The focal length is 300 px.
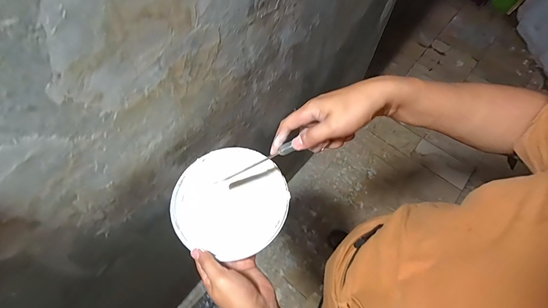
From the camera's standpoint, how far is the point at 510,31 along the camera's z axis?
81.19 inches

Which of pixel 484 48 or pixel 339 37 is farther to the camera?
pixel 484 48

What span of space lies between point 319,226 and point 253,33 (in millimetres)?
1170

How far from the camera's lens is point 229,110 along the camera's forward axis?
59.4 centimetres

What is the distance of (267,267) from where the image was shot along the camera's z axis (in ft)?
4.522

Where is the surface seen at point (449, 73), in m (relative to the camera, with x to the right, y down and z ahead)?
(1.138, -0.525, 1.920)

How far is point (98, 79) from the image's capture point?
32.4 centimetres

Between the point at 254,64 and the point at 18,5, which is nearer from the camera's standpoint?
the point at 18,5

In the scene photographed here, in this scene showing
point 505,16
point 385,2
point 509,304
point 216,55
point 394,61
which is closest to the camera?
point 509,304

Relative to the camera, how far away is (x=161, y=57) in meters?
0.375

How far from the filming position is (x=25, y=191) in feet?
1.120

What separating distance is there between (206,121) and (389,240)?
0.368 metres

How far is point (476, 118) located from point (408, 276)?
0.224 metres

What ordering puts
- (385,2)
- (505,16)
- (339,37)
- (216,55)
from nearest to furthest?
(216,55)
(339,37)
(385,2)
(505,16)

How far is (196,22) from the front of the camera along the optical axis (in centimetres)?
38.2

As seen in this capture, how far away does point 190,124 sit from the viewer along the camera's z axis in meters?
0.519

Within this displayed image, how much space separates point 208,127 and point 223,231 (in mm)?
213

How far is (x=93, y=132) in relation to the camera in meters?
0.363

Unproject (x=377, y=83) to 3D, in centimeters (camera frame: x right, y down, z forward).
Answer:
(12.4, -8.5, 35.6)

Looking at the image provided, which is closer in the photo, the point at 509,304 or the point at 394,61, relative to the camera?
the point at 509,304

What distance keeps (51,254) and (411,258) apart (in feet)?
1.653

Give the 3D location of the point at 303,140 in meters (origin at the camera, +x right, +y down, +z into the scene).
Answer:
(0.039, -0.018, 0.389)

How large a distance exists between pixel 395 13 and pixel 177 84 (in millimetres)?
2164
